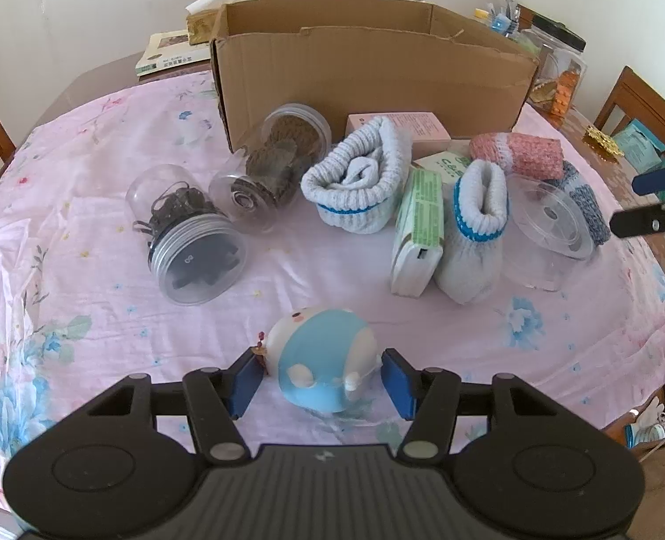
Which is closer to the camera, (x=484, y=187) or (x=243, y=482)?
(x=243, y=482)

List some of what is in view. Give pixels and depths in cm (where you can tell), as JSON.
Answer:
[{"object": "cardboard box", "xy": [371, 60], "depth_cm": 20.8}, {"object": "clear plastic lid", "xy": [552, 219]}, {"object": "green packet", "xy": [417, 227], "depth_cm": 15.9}, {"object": "grey lid", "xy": [191, 240], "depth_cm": 14.6}, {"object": "blue band", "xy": [351, 212]}, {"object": "pink flowered tablecloth", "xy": [85, 165], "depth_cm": 25.2}]

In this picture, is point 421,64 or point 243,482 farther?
point 421,64

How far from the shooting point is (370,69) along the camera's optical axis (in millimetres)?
215

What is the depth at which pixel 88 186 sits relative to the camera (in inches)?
9.20

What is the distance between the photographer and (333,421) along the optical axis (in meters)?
0.146

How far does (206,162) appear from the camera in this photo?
0.255 meters

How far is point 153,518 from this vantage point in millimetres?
35

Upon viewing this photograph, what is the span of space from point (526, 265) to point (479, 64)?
172 mm

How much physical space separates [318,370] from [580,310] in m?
0.199

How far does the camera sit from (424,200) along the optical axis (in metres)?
0.171

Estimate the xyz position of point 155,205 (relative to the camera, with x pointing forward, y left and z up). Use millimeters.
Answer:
(179, 109, 41)

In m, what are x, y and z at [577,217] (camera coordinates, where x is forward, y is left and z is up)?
(0.191, -0.181, 0.039)

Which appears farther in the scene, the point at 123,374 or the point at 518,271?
the point at 518,271

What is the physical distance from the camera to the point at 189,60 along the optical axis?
412 mm

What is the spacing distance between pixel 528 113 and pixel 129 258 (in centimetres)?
49.9

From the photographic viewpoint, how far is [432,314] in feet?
0.599

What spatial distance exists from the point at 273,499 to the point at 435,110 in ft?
0.978
